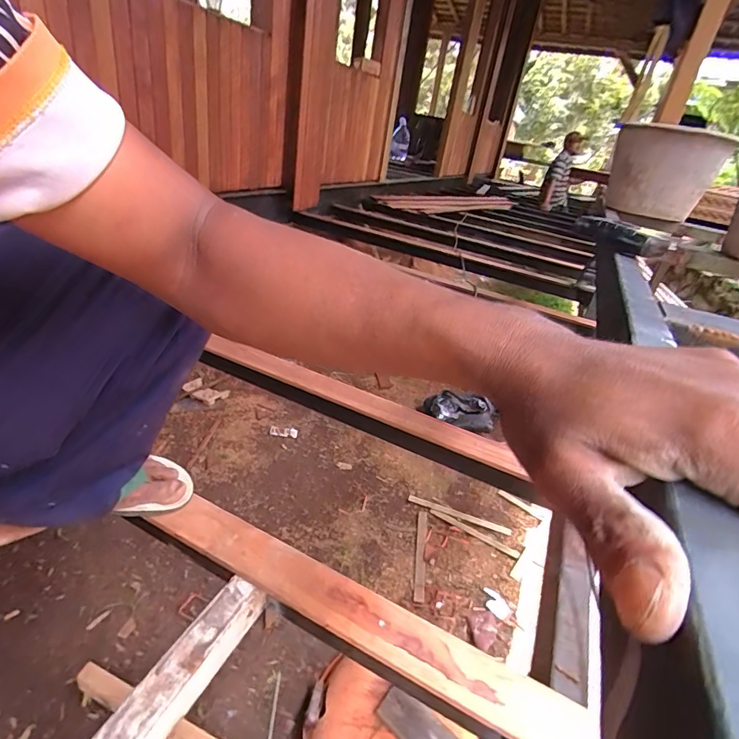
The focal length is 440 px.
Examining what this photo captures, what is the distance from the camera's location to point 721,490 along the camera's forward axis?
0.473 ft

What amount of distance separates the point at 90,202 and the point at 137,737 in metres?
0.453

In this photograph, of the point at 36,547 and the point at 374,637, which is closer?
the point at 374,637

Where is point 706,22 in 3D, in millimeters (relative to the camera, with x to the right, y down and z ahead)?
(1300, -1340, 1685)

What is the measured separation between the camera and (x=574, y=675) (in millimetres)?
548

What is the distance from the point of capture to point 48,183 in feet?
0.676

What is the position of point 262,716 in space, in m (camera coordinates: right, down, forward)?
(-0.245, 0.792, 0.995)

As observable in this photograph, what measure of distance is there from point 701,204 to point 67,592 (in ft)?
6.640

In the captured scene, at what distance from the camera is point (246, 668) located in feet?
3.525

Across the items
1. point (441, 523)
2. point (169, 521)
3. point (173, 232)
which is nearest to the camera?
point (173, 232)

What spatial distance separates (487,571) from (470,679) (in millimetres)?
977

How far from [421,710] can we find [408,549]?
0.512m

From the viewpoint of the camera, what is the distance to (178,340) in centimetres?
45.0

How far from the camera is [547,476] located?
0.159 m

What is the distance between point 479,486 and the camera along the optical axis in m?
1.688

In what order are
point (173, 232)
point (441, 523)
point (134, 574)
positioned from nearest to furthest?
point (173, 232), point (134, 574), point (441, 523)

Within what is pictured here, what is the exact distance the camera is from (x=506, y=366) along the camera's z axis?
197mm

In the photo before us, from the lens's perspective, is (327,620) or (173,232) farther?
(327,620)

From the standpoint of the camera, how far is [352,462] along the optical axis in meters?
1.766

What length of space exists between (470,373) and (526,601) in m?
1.355

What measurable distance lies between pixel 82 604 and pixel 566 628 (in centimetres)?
118.6

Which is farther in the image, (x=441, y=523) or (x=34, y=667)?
(x=441, y=523)

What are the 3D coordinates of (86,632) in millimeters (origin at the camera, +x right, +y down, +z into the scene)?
(-709, 658, 1094)
